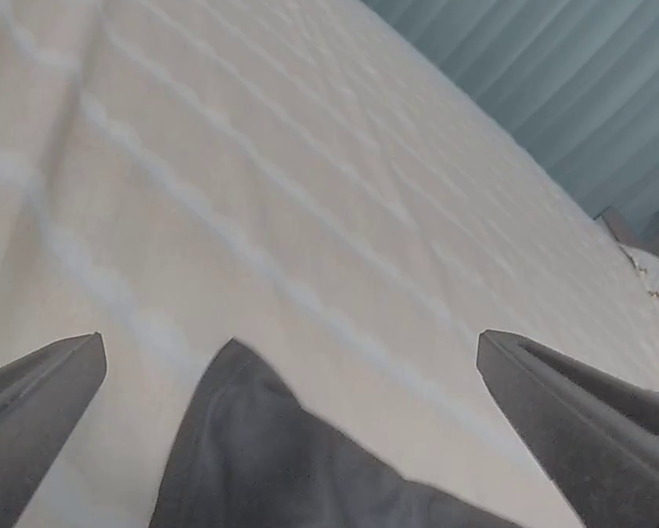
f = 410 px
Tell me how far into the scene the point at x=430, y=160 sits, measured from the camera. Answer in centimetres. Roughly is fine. 51 centimetres
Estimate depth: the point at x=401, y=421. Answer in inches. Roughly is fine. 10 inches
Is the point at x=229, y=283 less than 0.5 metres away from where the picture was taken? yes
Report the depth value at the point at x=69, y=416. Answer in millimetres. 86 millimetres
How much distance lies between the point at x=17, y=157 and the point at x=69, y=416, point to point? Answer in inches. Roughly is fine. 5 inches
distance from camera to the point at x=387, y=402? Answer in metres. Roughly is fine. 0.24 metres
